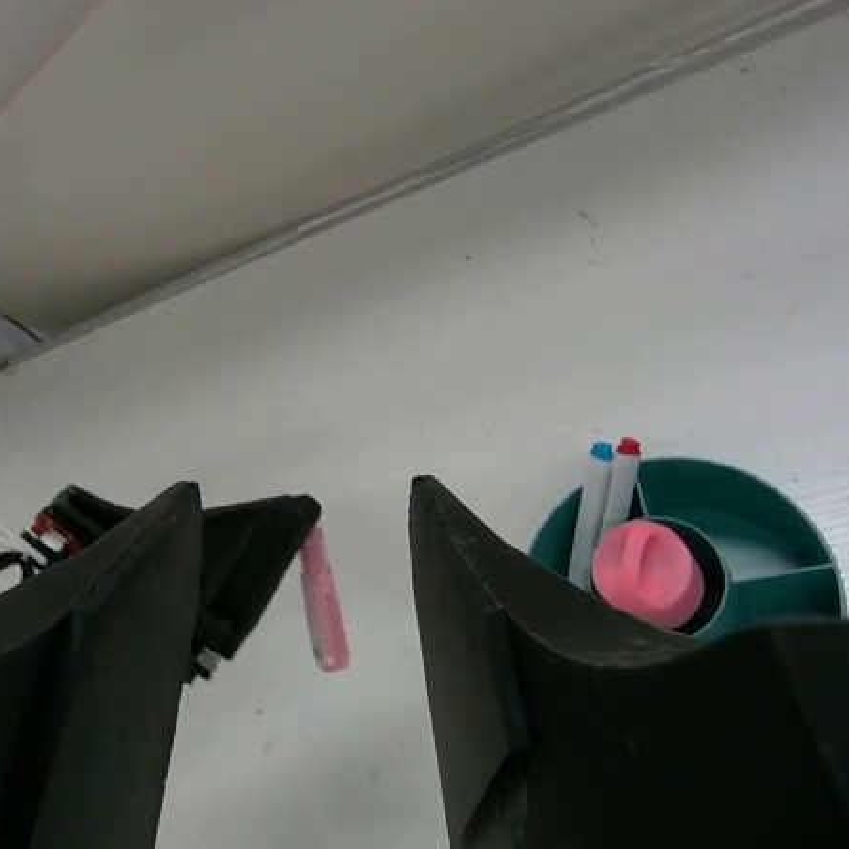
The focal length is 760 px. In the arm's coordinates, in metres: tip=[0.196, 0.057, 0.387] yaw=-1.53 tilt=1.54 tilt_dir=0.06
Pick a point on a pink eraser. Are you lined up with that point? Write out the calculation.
Pink eraser: at (643, 571)
Going straight down, the gripper lands at: (693, 792)
Offset right in the picture ≈ 0.027 m, ignoring height (the point only appears left of the landing spot because of the viewpoint)
Offset up in the picture ≈ 0.060 m
Picture right, in the arm's axes = (cos(yaw), sin(yaw)) = (cos(-1.53), sin(-1.53)) = (0.041, -0.999)
Picture up, in the arm's axes = (-sin(yaw), cos(yaw)) = (0.999, 0.041)
Move = offset right × picture right + offset up × picture up = 0.027 × (0.041, -0.999) + 0.060 × (0.999, 0.041) = (0.061, -0.025) m
Target = tip + move = (0.196, 0.057) + (0.061, -0.025) = (0.257, 0.032) m
Length of the move = √(0.061² + (-0.025)²) = 0.066 m
Lined up (within 0.02 m)? 0.066 ≥ 0.02, so no
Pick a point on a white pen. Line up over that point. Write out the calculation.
White pen: at (598, 476)
Going straight down, the gripper lands at: (693, 792)
Offset right in the picture ≈ 0.012 m, ignoring height (the point only appears left of the landing spot because of the viewpoint)
Offset up in the picture ≈ 0.137 m
Picture right, in the arm's axes = (cos(yaw), sin(yaw)) = (cos(-1.53), sin(-1.53)) = (0.041, -0.999)
Picture up, in the arm's axes = (-sin(yaw), cos(yaw)) = (0.999, 0.041)
Move = offset right × picture right + offset up × picture up = 0.012 × (0.041, -0.999) + 0.137 × (0.999, 0.041) = (0.137, -0.006) m
Target = tip + move = (0.196, 0.057) + (0.137, -0.006) = (0.333, 0.051) m
Length of the move = √(0.137² + (-0.006)²) = 0.137 m
Lined up before moving (within 0.02 m)? 0.137 ≥ 0.02, so no
